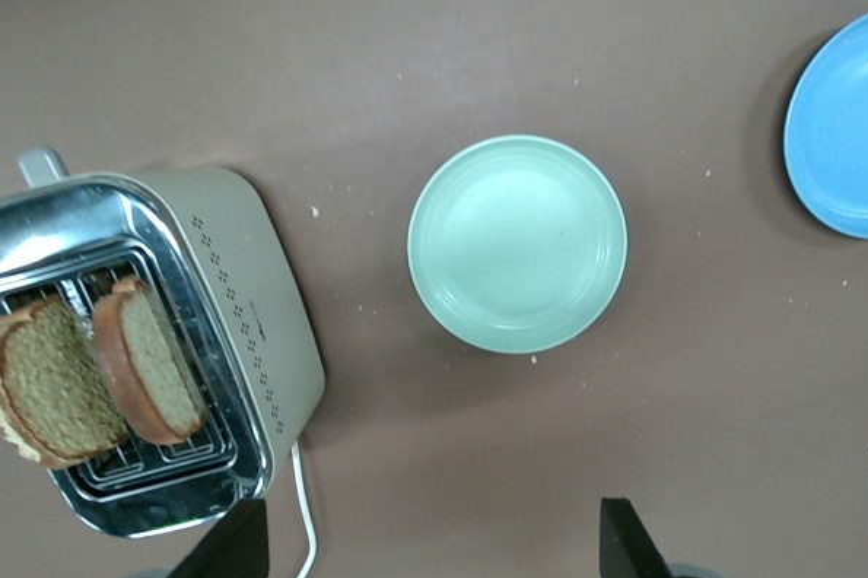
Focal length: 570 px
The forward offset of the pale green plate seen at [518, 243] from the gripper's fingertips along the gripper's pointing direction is 37.5 centimeters.
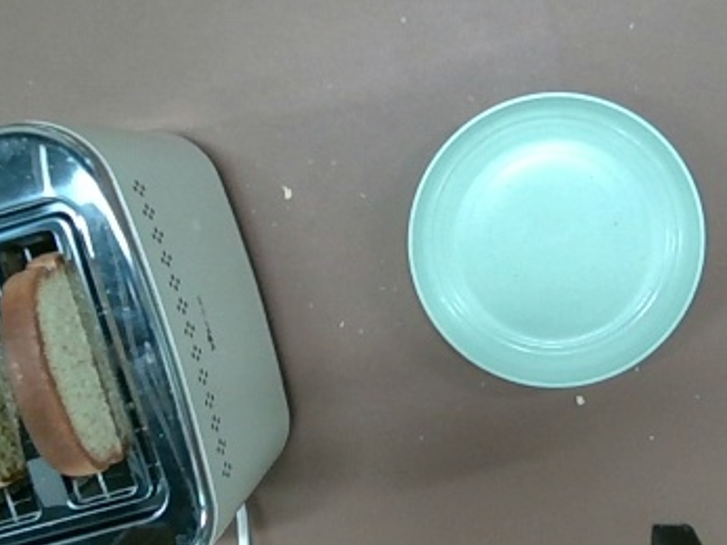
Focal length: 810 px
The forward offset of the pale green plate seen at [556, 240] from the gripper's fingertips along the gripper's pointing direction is 40.4 centimeters.
